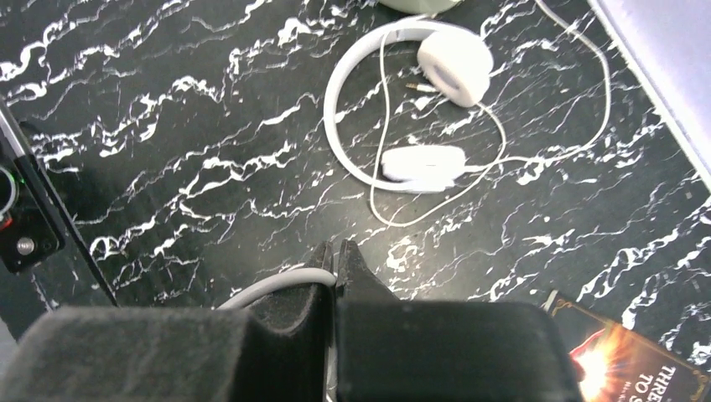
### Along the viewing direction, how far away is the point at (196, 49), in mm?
455

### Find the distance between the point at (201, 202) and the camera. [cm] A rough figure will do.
45

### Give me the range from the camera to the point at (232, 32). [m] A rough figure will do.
0.46

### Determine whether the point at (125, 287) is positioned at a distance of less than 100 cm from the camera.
Yes

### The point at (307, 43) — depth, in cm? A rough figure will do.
46

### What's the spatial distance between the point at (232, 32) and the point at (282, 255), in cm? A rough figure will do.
29

